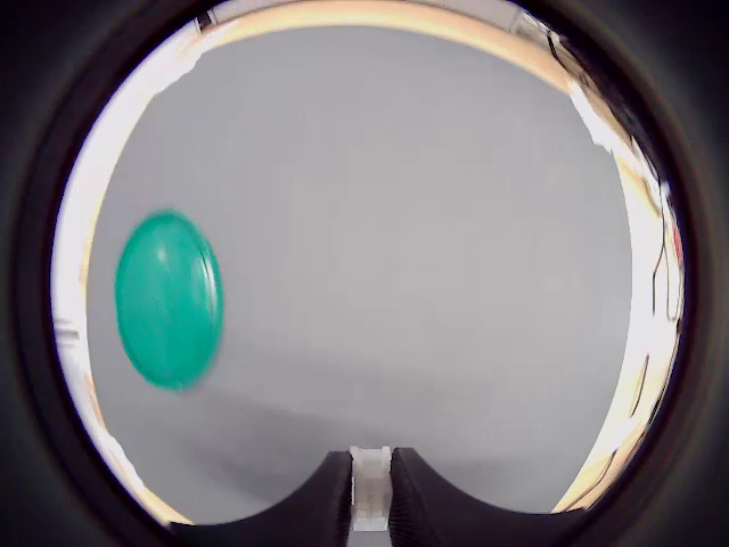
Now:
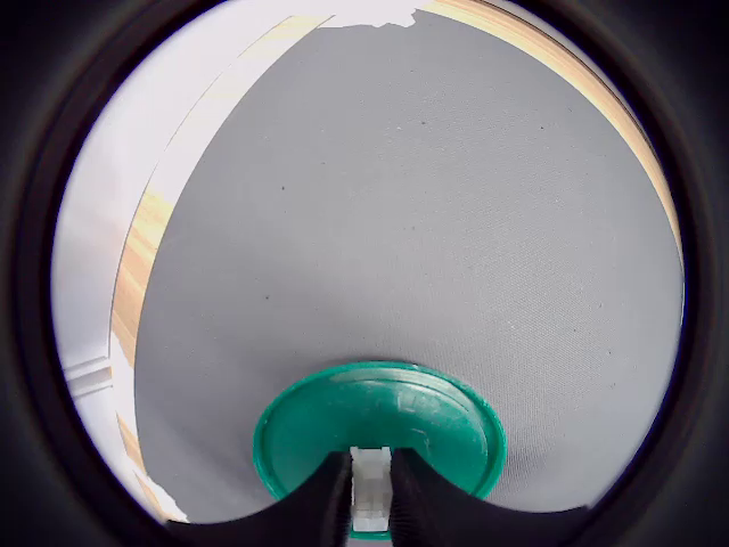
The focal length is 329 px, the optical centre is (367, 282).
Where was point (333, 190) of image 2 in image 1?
[142, 171]
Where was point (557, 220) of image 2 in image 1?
[233, 121]
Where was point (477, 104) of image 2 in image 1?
[202, 97]
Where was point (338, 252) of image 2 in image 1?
[141, 193]
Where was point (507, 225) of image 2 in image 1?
[201, 141]
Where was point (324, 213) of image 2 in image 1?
[138, 181]
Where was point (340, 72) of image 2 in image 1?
[154, 120]
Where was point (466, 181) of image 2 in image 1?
[185, 136]
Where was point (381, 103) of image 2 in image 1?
[163, 126]
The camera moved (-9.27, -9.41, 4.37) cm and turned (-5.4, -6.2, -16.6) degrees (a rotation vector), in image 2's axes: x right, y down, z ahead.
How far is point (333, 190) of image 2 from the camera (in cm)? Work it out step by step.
Same point in image 1: (142, 171)
Lens distortion: too large to triangulate
Estimated depth ~ 9.4 cm
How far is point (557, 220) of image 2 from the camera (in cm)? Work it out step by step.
Same point in image 1: (233, 121)
Lens distortion: too large to triangulate
Estimated depth ~ 8.7 cm
